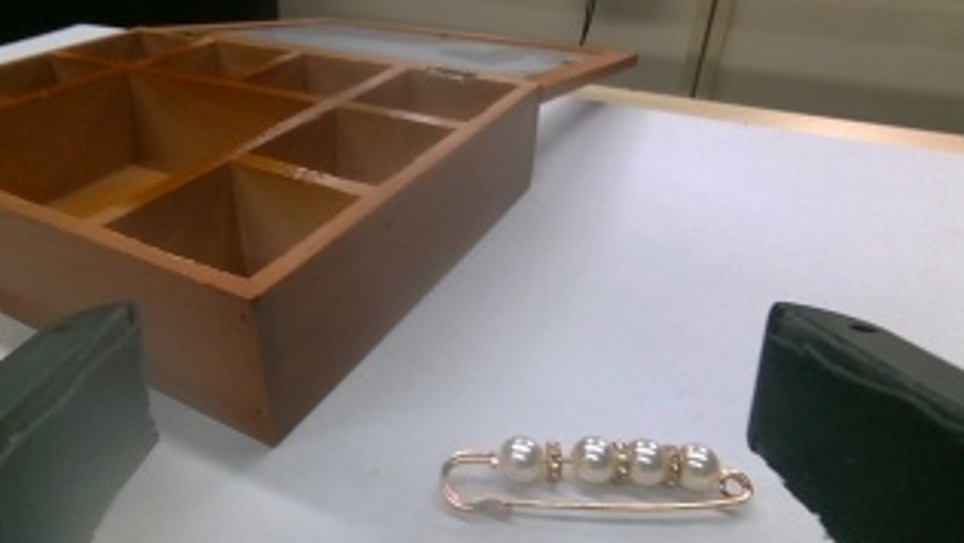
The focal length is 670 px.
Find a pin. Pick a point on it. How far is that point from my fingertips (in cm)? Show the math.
Where the fingertips would meet: at (438, 321), depth ≈ 11.2 cm
Pin: at (642, 462), depth ≈ 16.6 cm
Forward = object depth - fingertip depth = 16.6 - 11.2 = 5.4 cm
Right of the fingertips ≈ 5.6 cm
Down from the fingertips ≈ 3.9 cm
Straight-line distance = sqrt(forward^2 + right^2 + down^2) = sqrt(5.4^2 + 5.6^2 + 3.9^2) = 8.7 cm
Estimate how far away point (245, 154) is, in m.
0.230
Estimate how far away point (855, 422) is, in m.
0.075
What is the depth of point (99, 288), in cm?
19.1
